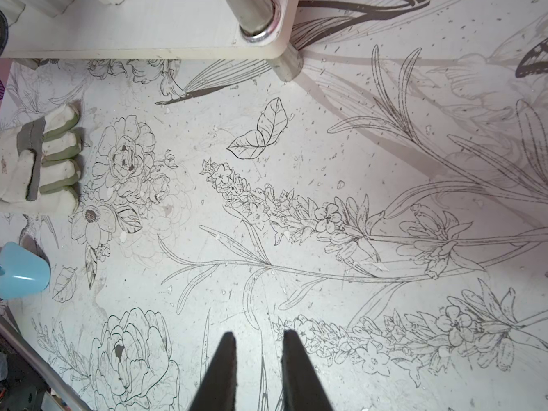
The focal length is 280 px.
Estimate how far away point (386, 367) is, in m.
0.19
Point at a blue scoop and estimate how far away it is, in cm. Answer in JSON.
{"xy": [22, 271], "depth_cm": 37.3}
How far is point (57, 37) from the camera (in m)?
0.32
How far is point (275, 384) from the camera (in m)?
0.22
